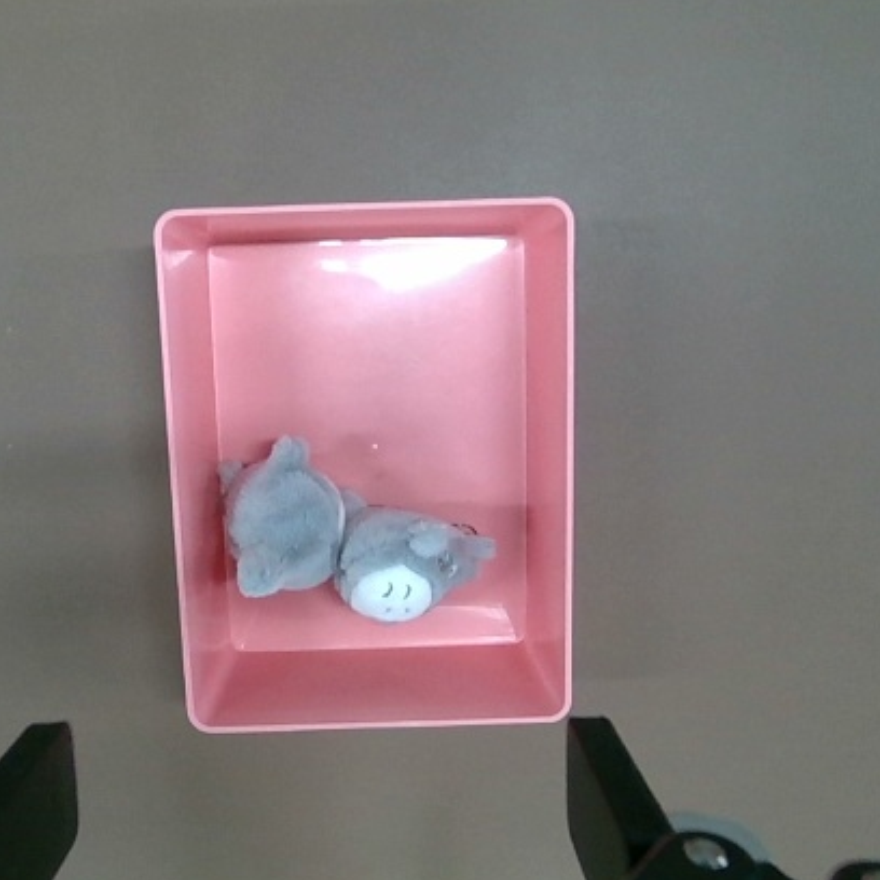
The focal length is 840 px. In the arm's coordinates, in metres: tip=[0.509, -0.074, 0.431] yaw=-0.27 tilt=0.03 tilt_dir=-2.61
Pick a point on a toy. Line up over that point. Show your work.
Toy: pixel (350, 546)
Spot straight below the gripper: (367, 430)
Error right in the image ≈ -0.011 m
Error up in the image ≈ -0.068 m
Image right, in the arm's axes = (cos(yaw), sin(yaw)) = (cos(-0.27), sin(-0.27)) = (0.964, -0.267)
Image up, in the arm's axes = (-sin(yaw), cos(yaw)) = (0.267, 0.964)
Move = error right × image right + error up × image up = -0.011 × (0.964, -0.267) + (-0.068) × (0.267, 0.964) = (-0.029, -0.063) m
Target = tip + move = (0.509, -0.074) + (-0.029, -0.063) = (0.480, -0.137) m
Distance to move = √((-0.029)² + (-0.063)²) = 0.069 m
Lined up to begin with (within 0.02 m)? 0.069 ≥ 0.02, so no
